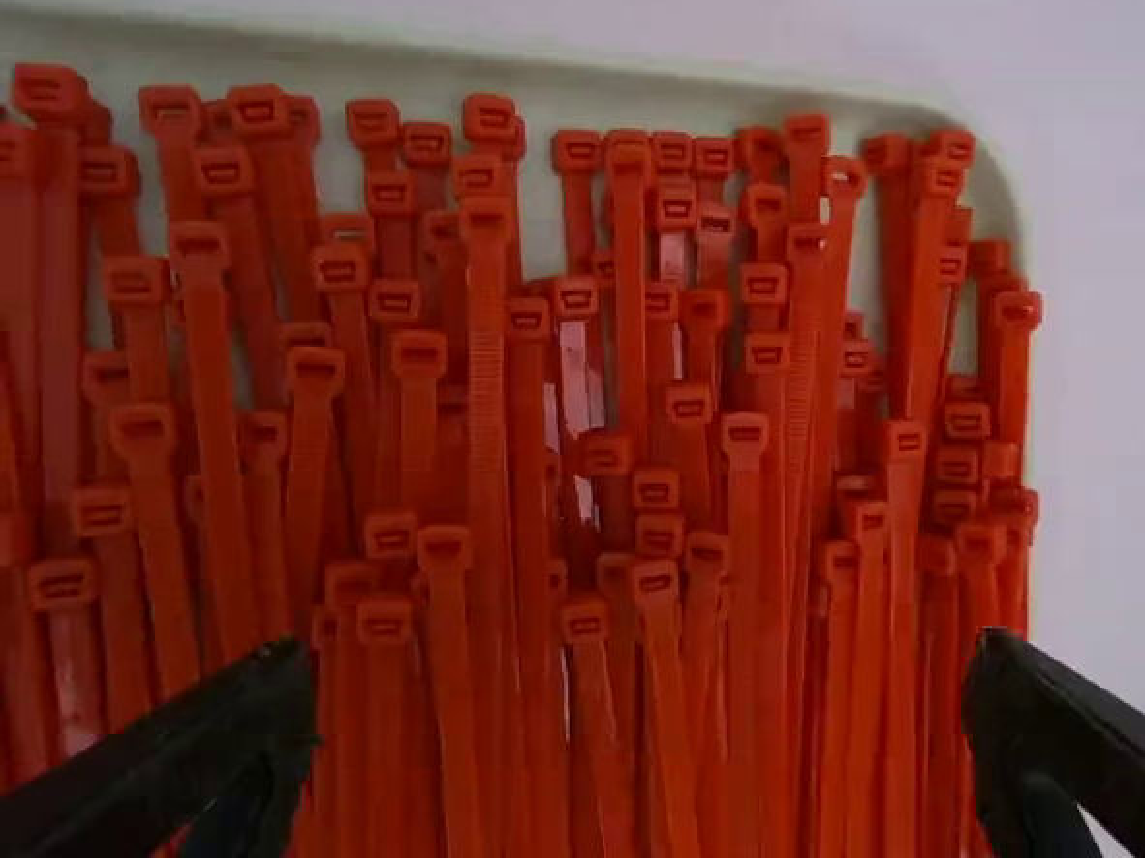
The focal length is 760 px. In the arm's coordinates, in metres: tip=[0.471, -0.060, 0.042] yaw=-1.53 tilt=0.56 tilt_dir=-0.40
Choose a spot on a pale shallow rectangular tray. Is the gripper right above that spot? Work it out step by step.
Pale shallow rectangular tray: pixel (126, 53)
Where the gripper would land: (571, 594)
Offset right in the picture ~ -0.077 m
Offset up in the picture ~ 0.096 m
Picture right, in the arm's axes = (cos(yaw), sin(yaw)) = (cos(-1.53), sin(-1.53)) = (0.041, -0.999)
Picture up, in the arm's axes = (-sin(yaw), cos(yaw)) = (0.999, 0.041)
Move = offset right * picture right + offset up * picture up = -0.077 * (0.041, -0.999) + 0.096 * (0.999, 0.041) = (0.093, 0.081) m
Goal = tip + move = (0.471, -0.060) + (0.093, 0.081) = (0.564, 0.021) m
Length of the move = sqrt(0.093**2 + 0.081**2) = 0.123 m
Lined up (within 0.02 m)? 0.123 >= 0.02, so no
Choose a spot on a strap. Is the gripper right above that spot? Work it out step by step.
Strap: pixel (196, 243)
Where the gripper would land: (571, 594)
Offset right in the picture ~ -0.064 m
Offset up in the picture ~ 0.063 m
Picture right, in the arm's axes = (cos(yaw), sin(yaw)) = (cos(-1.53), sin(-1.53)) = (0.041, -0.999)
Picture up, in the arm's axes = (-sin(yaw), cos(yaw)) = (0.999, 0.041)
Move = offset right * picture right + offset up * picture up = -0.064 * (0.041, -0.999) + 0.063 * (0.999, 0.041) = (0.060, 0.067) m
Goal = tip + move = (0.471, -0.060) + (0.060, 0.067) = (0.531, 0.007) m
Length of the move = sqrt(0.060**2 + 0.067**2) = 0.090 m
Lined up (within 0.02 m)? 0.090 >= 0.02, so no
